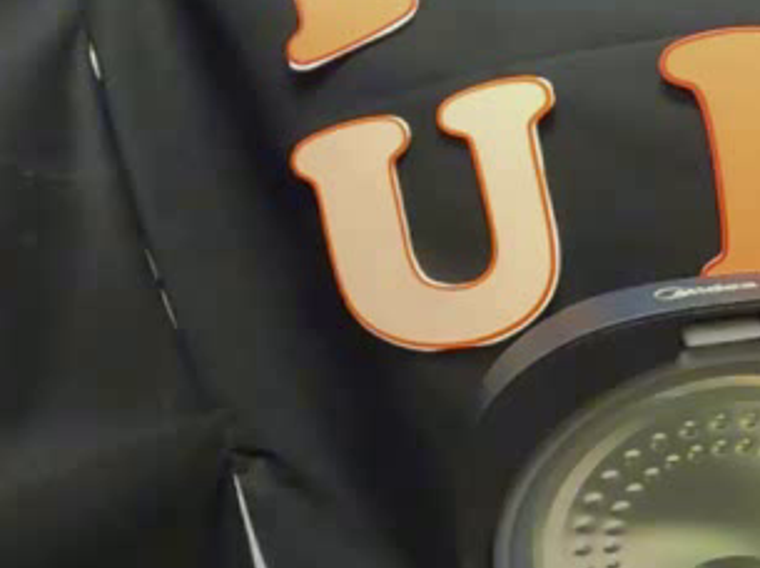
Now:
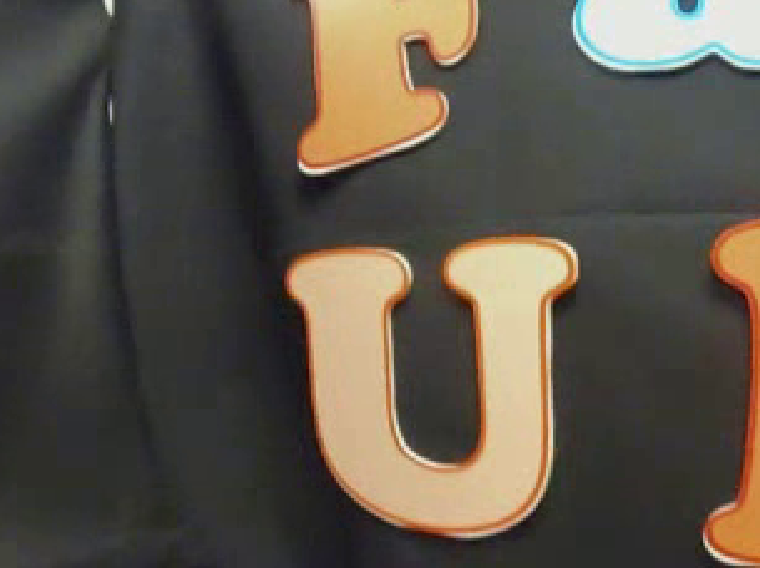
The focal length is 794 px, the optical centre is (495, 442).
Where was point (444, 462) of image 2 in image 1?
[462, 280]
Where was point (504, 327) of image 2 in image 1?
[499, 152]
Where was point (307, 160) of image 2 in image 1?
[297, 59]
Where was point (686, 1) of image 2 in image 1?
out of view
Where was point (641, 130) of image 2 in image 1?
out of view
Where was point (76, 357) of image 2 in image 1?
[103, 264]
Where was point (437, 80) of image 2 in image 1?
out of view
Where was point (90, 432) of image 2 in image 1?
[127, 328]
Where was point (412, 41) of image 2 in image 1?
out of view
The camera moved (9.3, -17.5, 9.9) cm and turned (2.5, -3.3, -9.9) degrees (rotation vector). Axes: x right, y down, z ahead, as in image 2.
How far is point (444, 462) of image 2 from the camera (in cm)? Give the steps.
In image 1: (462, 280)
Lens distortion: too large to triangulate
Depth by eye ~ 72.5 cm
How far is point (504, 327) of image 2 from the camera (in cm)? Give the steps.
In image 1: (499, 152)
Lens distortion: too large to triangulate
Depth by eye ~ 67.2 cm
